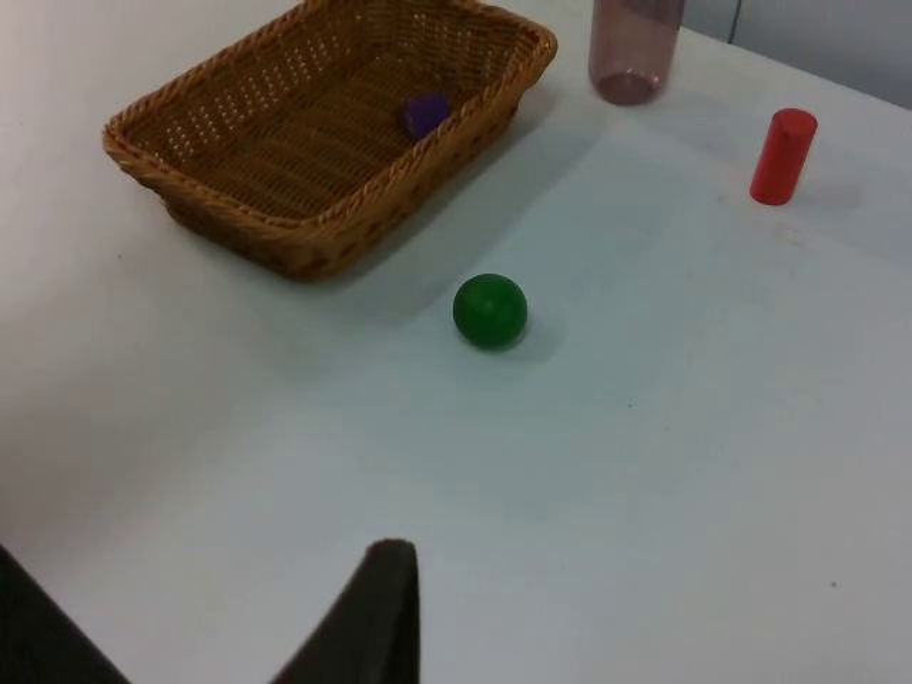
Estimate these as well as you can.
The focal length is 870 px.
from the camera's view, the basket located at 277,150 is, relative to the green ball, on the left.
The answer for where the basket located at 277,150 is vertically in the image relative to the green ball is up.
